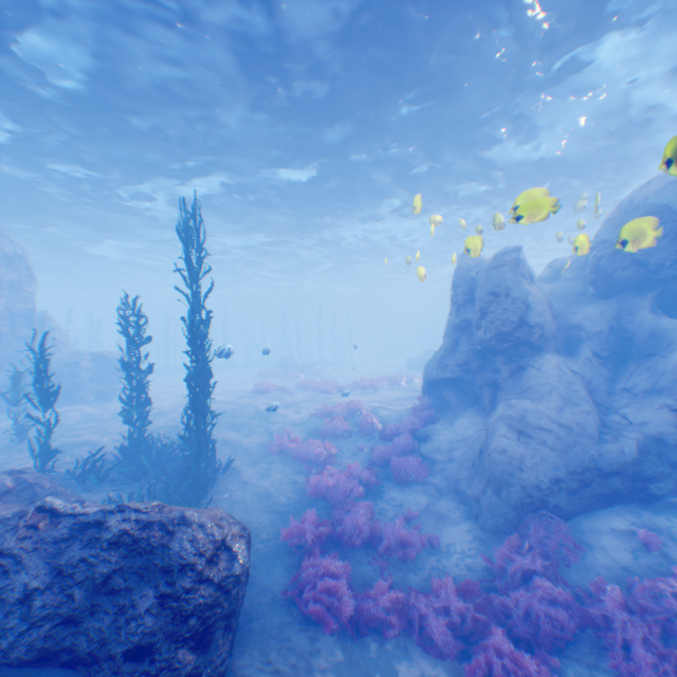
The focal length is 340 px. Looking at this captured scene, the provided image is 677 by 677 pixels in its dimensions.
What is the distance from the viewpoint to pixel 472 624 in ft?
21.8

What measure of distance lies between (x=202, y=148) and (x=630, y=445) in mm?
19684

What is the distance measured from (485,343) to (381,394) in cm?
981

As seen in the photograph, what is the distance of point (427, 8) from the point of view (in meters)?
9.62

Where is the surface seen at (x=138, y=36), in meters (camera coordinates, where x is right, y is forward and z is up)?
(-6.03, 10.19, 9.09)

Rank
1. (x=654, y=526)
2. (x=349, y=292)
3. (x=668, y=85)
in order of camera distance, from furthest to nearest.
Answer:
(x=349, y=292), (x=668, y=85), (x=654, y=526)

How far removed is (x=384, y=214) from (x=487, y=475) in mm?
20964

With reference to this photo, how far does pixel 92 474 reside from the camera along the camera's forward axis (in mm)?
9648

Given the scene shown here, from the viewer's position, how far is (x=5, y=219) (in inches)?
955

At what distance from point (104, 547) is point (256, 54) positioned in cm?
1365

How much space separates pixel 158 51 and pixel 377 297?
7035 cm

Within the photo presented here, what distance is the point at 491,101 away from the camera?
13.5 metres

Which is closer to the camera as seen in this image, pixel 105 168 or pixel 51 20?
pixel 51 20

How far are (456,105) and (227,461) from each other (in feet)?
53.9

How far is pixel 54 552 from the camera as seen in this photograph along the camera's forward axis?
15.8ft

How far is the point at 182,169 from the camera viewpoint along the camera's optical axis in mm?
18094

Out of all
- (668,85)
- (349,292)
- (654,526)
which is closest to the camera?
(654,526)

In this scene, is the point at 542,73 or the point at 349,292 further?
the point at 349,292

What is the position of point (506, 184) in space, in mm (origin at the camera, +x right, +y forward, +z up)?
(10463, 21125, 9605)

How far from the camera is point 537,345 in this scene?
10852mm

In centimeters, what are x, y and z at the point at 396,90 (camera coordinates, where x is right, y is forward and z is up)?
(217, 1276, 935)

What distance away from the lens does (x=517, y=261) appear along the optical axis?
37.6 ft

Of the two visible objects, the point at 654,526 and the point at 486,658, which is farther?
the point at 654,526
